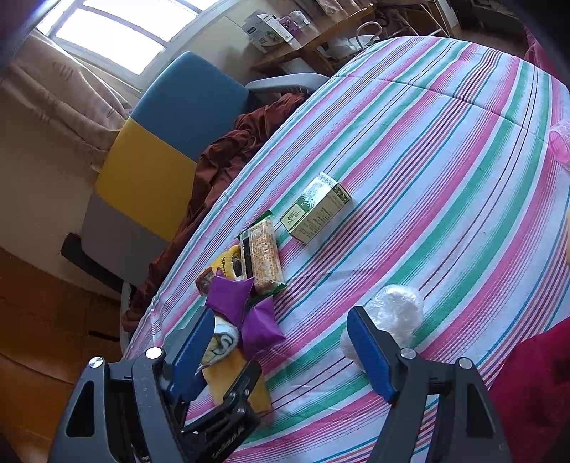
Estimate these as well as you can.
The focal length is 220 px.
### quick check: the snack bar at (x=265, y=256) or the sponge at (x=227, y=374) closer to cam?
The sponge is nearer the lens.

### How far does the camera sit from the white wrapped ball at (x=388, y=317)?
About 11.8 centimeters.

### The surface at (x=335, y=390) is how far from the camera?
I'd say 15.2 centimeters.

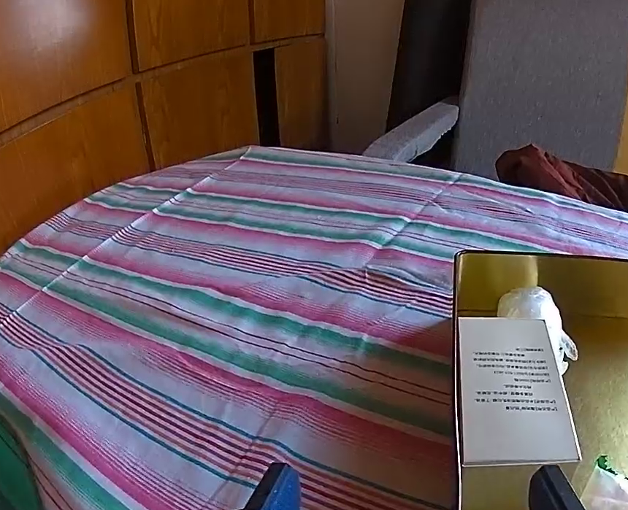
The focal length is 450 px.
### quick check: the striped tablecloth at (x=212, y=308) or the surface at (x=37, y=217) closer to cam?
The striped tablecloth at (x=212, y=308) is nearer the lens.

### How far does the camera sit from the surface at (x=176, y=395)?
About 27.8 centimeters.

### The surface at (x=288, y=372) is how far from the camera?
I'd say 28.3 centimeters.

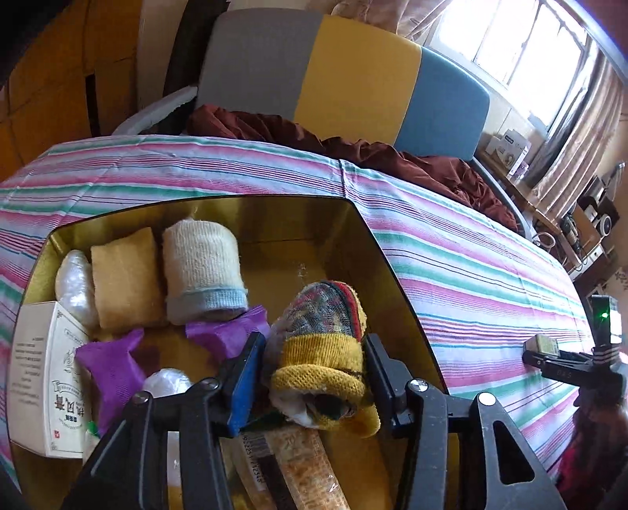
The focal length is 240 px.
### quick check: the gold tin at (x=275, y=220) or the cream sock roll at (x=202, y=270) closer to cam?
The cream sock roll is nearer the lens.

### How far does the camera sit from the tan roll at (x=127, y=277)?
About 13.1 centimeters.

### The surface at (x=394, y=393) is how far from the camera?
I'd say 7.1 centimeters.

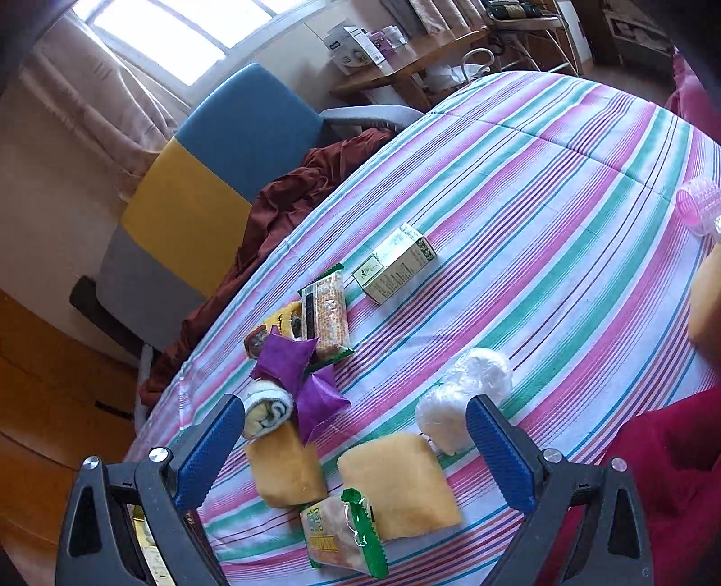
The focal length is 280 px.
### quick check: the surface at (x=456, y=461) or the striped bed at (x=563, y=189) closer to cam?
The surface at (x=456, y=461) is nearer the lens.

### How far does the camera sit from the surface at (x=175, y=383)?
About 48.4 centimeters.

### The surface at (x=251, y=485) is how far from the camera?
I'd say 24.5 centimeters.

